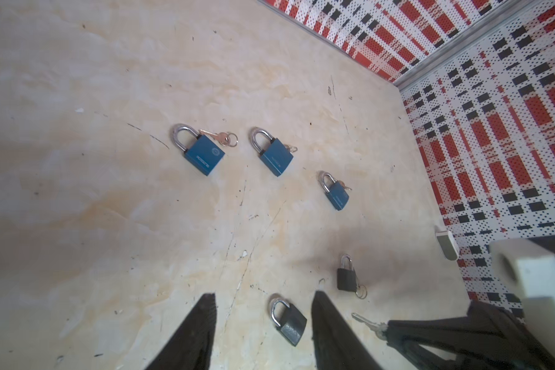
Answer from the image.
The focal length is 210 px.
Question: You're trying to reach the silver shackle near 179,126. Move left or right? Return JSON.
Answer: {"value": "left"}

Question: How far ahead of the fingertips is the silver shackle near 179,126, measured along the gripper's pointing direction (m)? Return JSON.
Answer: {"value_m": 0.194}

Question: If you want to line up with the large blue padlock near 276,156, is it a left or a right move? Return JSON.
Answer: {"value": "right"}

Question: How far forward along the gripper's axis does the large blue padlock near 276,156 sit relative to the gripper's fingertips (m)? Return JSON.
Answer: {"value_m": 0.232}

